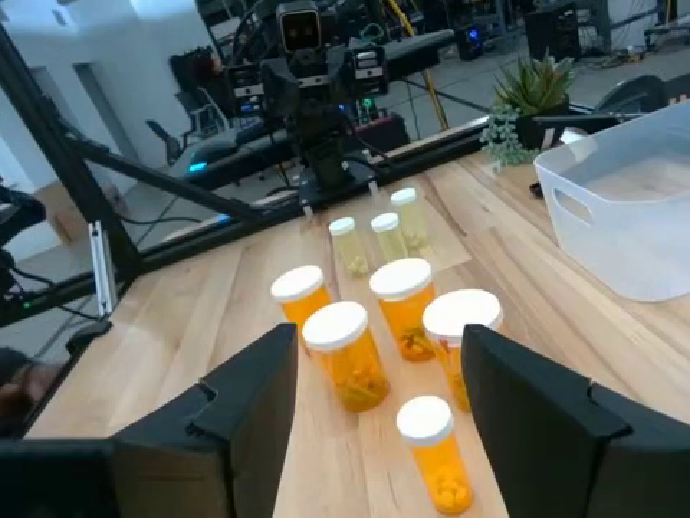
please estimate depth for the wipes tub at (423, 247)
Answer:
wipes tub not visible
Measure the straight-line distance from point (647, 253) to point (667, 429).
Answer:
28.6 cm
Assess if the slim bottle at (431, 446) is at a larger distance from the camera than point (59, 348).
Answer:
no
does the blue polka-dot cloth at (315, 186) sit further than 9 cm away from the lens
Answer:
no blue polka-dot cloth visible
